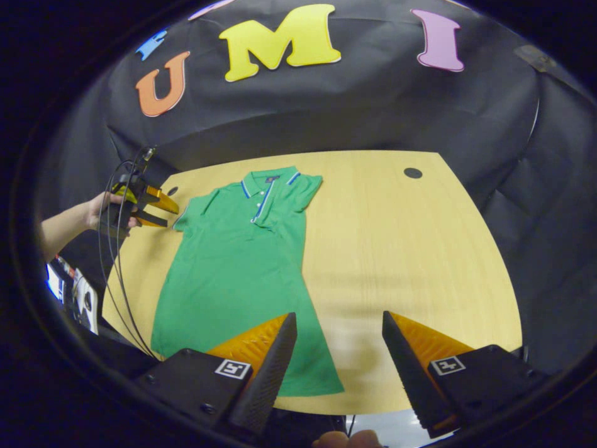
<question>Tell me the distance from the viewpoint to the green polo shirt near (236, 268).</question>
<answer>~369 millimeters.</answer>
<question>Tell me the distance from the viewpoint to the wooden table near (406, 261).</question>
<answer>~310 millimeters.</answer>
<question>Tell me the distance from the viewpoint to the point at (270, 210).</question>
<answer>~474 millimeters.</answer>
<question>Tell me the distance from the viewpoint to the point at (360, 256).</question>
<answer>~341 millimeters.</answer>
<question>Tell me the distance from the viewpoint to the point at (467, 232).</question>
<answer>~312 millimeters.</answer>
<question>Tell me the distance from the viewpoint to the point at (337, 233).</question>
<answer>~390 millimeters.</answer>
